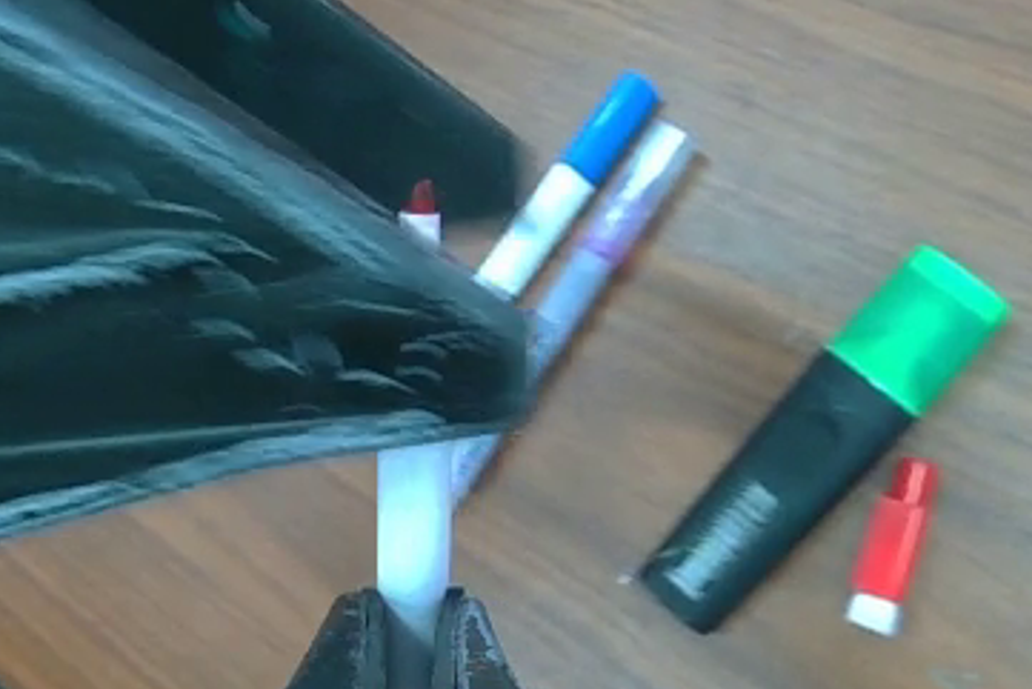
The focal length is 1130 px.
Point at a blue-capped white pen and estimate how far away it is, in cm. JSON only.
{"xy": [581, 178], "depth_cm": 30.7}
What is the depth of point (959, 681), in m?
0.261
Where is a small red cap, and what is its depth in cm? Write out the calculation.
Position in the image: (887, 547)
Edge pixels: (866, 631), (917, 458)
Apparent span = sqrt((917 - 866)^2 + (631 - 458)^2) = 180 px
Actual span: about 4.2 cm
Depth = focal length * actual span / apparent span = 1130 * 4.2 / 180 = 26.4 cm
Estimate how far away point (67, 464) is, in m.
0.115
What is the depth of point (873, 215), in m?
0.279
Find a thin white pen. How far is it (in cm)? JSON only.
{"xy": [410, 513], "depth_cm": 12.2}
